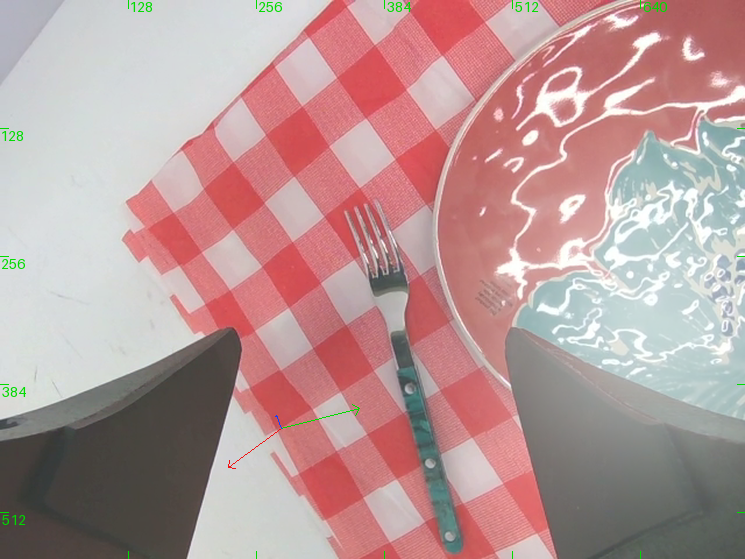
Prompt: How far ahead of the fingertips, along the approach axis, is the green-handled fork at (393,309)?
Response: 8.3 centimetres.

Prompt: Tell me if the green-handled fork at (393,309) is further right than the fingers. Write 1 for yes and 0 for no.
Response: 1

